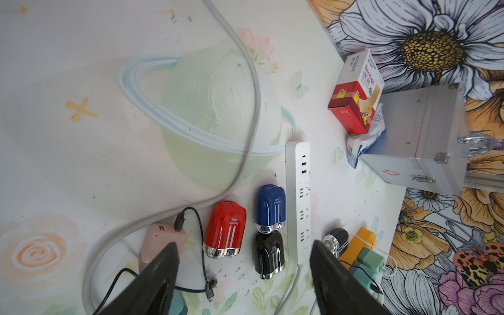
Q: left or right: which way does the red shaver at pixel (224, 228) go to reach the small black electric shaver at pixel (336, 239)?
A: right
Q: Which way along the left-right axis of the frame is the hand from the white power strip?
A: left
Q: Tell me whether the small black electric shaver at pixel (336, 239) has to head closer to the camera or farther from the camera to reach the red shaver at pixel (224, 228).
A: closer
